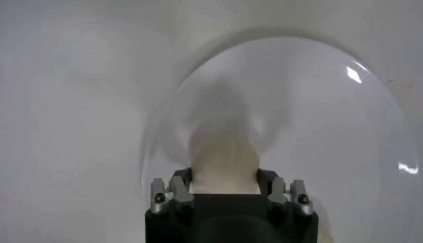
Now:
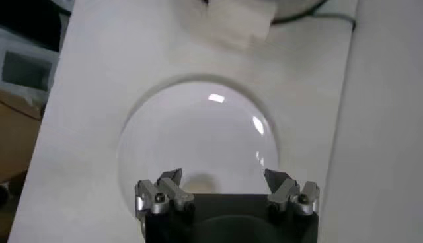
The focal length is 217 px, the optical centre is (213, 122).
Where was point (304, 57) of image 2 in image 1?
out of view
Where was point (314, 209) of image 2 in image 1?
on the gripper
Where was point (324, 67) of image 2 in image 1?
out of view
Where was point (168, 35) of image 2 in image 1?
out of view
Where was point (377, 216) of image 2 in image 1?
out of view
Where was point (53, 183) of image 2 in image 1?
out of view
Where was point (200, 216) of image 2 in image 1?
on the gripper
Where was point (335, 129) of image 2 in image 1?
out of view
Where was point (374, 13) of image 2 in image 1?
out of view
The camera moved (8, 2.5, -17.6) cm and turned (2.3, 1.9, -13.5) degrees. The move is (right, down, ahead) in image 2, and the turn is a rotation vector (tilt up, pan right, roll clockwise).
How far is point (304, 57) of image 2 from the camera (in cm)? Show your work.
In image 1: out of view, so can't triangulate
Depth by eye: about 47.0 cm
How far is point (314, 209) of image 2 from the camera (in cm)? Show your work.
In image 1: it moves with the camera, so can't triangulate
Depth by eye: about 15.0 cm
